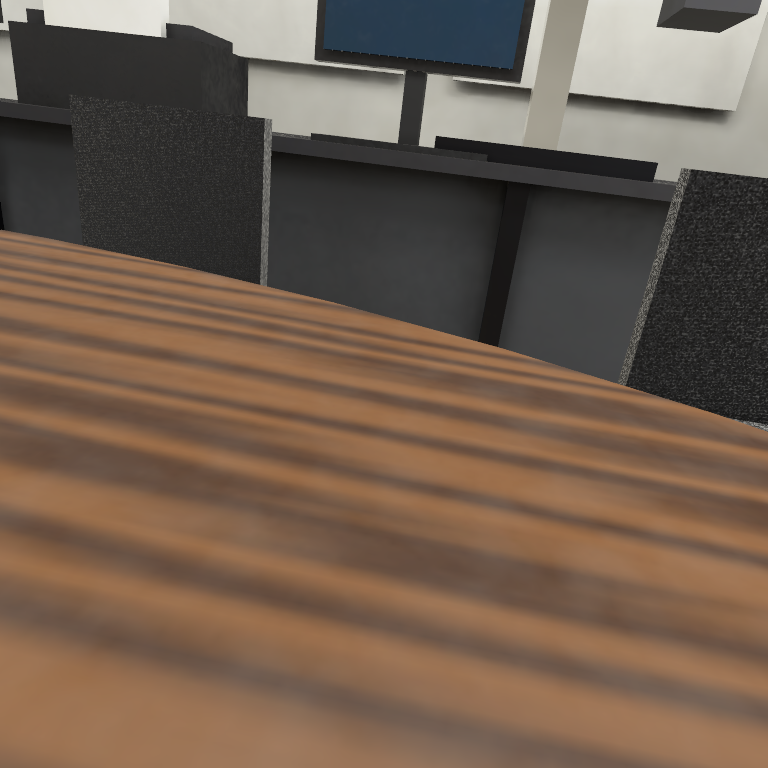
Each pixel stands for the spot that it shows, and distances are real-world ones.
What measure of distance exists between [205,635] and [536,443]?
24.2 cm

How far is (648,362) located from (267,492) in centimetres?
90.1

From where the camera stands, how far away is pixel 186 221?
142.0 centimetres

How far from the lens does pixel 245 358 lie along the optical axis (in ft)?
1.50

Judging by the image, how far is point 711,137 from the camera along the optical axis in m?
2.53

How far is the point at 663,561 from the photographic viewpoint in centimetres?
28.0

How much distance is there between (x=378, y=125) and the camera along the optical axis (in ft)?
8.96

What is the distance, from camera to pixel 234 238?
4.648 feet

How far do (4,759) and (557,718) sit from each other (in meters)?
0.17

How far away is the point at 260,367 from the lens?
44.3cm

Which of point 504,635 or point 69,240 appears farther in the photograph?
point 69,240

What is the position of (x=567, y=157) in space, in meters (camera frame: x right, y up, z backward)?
(0.499, 0.616, -1.564)

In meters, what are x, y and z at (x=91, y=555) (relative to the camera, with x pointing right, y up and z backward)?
(-0.122, -0.072, -0.240)

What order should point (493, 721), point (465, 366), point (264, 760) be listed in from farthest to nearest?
1. point (465, 366)
2. point (493, 721)
3. point (264, 760)

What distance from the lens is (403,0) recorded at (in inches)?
64.16

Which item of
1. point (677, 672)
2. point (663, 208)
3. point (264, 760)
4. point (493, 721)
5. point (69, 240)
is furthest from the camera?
point (69, 240)

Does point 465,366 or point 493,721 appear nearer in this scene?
point 493,721

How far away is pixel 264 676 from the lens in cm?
19.7

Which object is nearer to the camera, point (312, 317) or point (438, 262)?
point (312, 317)

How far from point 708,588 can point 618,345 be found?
1.63 m

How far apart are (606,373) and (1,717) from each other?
1.83 metres

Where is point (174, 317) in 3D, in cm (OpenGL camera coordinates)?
(-19.2, 6.1, -52.8)

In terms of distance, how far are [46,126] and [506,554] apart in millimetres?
2092
